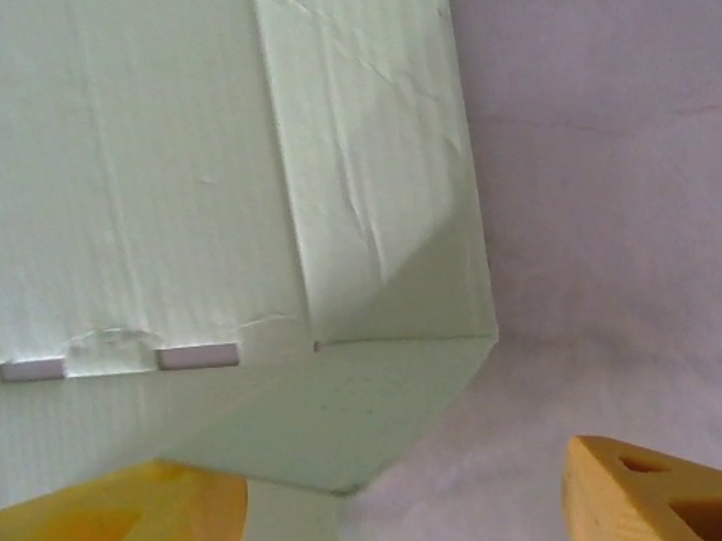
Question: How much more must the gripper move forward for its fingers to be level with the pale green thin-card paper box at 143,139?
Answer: Estimated 5.2 centimetres.

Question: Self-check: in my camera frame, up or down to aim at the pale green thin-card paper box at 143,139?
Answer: The gripper should go up.

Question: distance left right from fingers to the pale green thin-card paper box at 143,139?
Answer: I'd say 5.3 centimetres left.

